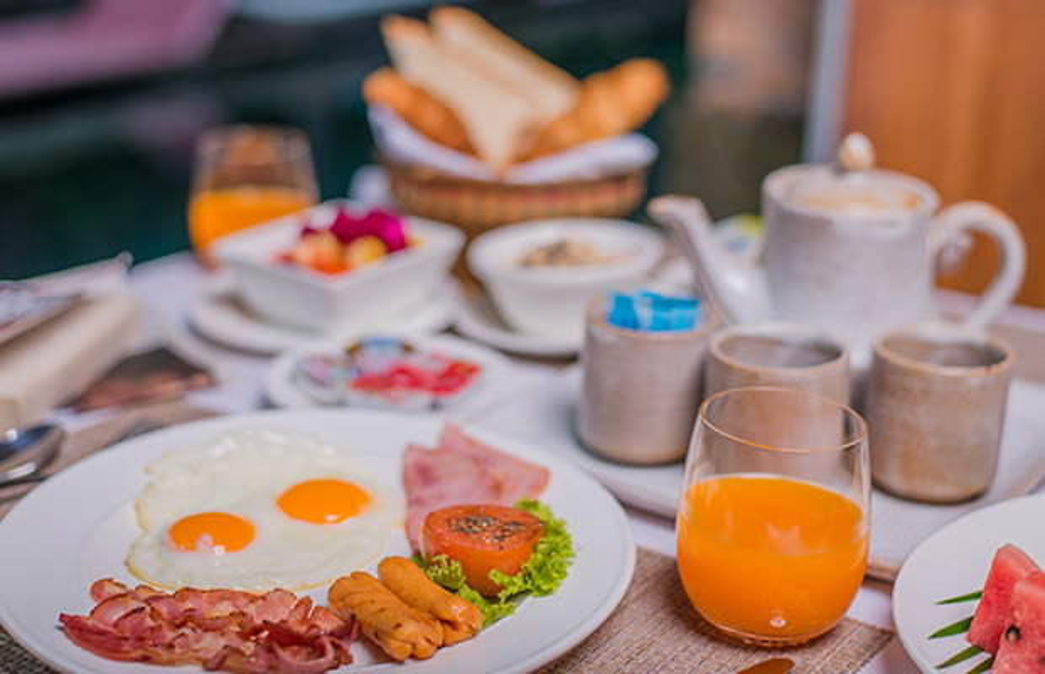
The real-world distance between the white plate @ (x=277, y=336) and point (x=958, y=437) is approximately 0.47m.
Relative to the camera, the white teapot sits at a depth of 0.97m.
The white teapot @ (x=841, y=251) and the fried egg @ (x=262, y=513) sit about 0.35m from each other.
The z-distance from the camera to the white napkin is 1.25m.
